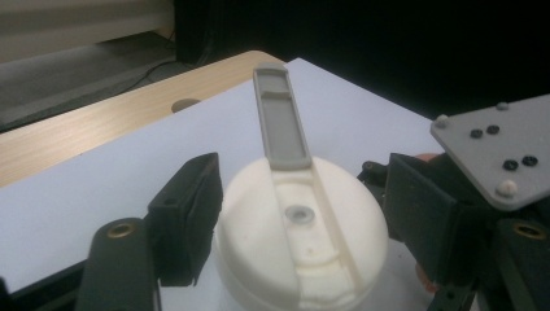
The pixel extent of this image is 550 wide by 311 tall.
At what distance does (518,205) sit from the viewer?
97mm

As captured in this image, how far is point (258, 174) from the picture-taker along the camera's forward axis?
0.138 m

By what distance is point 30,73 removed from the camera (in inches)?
54.65

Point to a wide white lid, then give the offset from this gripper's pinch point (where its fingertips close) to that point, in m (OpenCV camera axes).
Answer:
(305, 233), offset (0.004, 0.028, 0.013)

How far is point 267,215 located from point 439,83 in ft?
2.080

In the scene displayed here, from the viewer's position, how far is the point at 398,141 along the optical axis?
391mm

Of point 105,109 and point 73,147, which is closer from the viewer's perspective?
point 73,147

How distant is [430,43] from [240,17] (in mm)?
712

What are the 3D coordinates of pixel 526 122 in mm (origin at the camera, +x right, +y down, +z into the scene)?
(107, -14, 120)

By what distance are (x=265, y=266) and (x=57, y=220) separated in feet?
0.670

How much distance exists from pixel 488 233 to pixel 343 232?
0.062m

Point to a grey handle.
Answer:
(279,117)

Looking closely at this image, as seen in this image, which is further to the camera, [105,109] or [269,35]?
[269,35]

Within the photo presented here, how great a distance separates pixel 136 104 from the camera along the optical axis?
0.381 meters

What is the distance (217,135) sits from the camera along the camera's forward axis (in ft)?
1.085

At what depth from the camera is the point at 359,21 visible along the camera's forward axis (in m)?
0.676

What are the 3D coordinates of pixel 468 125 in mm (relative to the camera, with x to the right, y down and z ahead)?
(88, -14, 127)

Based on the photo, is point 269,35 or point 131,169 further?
point 269,35

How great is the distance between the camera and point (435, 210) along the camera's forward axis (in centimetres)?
7.4
